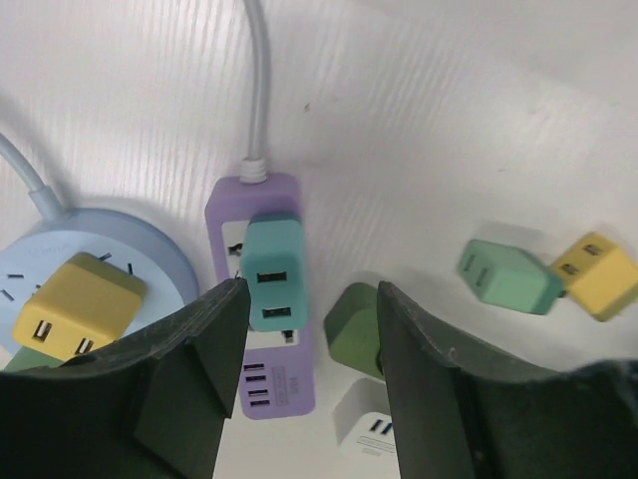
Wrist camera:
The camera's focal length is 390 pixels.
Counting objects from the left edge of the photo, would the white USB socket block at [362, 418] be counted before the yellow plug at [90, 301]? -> no
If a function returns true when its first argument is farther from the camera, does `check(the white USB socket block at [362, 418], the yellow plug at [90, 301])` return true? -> yes
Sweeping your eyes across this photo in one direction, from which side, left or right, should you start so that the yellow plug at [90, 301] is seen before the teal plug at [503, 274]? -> left
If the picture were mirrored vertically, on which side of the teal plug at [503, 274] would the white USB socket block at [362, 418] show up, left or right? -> left
